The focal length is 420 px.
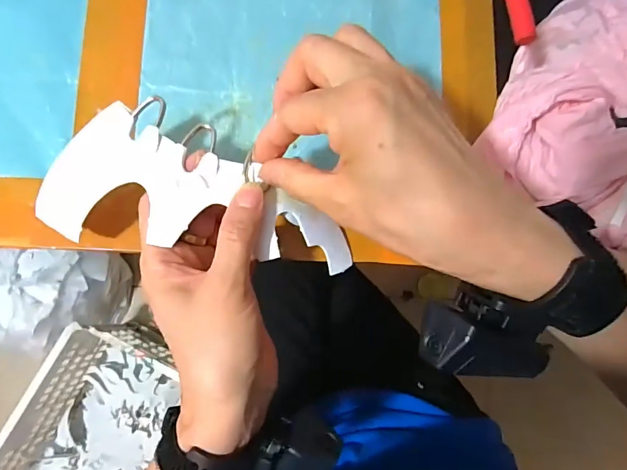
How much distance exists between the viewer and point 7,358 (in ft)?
3.260

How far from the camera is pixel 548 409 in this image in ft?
3.019

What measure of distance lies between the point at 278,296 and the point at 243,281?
20.9cm

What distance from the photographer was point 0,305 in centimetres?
80.6

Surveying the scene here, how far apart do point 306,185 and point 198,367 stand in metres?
0.106

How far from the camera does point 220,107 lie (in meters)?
0.304

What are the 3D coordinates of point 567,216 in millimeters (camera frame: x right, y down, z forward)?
(124, -9, 206)

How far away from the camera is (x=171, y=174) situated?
23.3 centimetres

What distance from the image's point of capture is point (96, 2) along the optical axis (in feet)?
1.021

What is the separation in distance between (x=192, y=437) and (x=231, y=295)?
0.078m

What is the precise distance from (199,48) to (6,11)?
0.462 ft

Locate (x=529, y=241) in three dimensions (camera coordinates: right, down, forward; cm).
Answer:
(9.3, 0.3, 18.1)

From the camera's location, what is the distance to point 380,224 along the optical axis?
18.4 centimetres

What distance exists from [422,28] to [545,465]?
1003mm

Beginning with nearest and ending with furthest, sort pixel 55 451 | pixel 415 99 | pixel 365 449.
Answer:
pixel 415 99 < pixel 365 449 < pixel 55 451

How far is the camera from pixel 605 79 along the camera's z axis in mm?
284

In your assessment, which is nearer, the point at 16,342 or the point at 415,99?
the point at 415,99

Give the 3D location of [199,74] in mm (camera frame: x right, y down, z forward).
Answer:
(-83, -117, 307)

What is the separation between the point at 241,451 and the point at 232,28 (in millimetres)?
286

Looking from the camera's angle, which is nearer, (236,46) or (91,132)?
(91,132)

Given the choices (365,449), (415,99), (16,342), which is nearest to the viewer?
(415,99)

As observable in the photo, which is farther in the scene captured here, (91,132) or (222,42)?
(222,42)

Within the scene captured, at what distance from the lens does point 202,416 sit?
21.5 centimetres
